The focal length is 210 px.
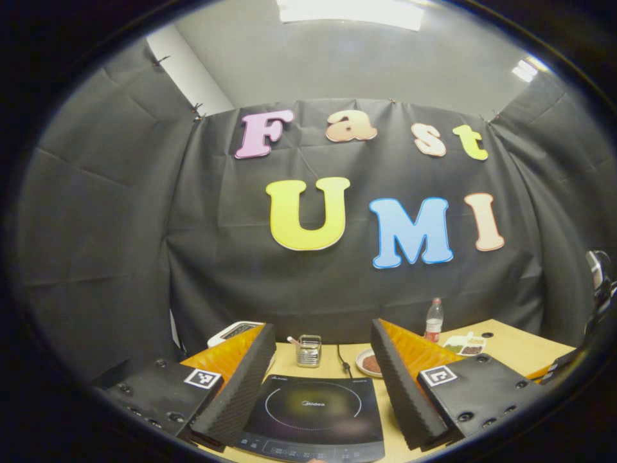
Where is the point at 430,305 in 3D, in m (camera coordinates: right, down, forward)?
(0.508, 0.350, 0.699)

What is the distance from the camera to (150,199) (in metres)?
0.714

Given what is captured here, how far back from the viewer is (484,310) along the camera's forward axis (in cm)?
63.1

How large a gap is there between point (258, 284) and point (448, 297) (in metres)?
0.816

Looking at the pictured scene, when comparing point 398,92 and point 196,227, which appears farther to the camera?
point 398,92

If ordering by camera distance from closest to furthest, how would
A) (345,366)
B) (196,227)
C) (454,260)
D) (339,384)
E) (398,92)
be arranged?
(339,384) < (345,366) < (454,260) < (196,227) < (398,92)

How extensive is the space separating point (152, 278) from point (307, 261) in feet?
2.231

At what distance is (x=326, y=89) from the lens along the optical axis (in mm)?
1749

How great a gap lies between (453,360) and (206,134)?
1.370 metres

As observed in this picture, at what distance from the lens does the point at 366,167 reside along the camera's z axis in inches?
32.93

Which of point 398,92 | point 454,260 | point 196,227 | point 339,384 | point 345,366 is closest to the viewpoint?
point 339,384

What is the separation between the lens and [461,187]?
0.764 m

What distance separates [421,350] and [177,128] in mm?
1371

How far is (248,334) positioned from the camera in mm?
124

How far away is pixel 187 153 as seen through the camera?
0.936 metres

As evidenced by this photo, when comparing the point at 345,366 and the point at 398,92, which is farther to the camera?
the point at 398,92

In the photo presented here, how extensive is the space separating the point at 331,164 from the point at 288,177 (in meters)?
0.199

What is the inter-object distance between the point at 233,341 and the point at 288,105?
1277 mm

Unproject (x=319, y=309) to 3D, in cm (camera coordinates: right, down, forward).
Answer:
(3.9, 35.2, 76.2)

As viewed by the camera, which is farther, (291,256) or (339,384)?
(291,256)

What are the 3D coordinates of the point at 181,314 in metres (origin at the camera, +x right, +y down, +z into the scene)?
(-0.632, 0.456, 0.790)

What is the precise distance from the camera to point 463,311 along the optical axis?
0.656 m

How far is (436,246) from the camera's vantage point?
74.0 centimetres
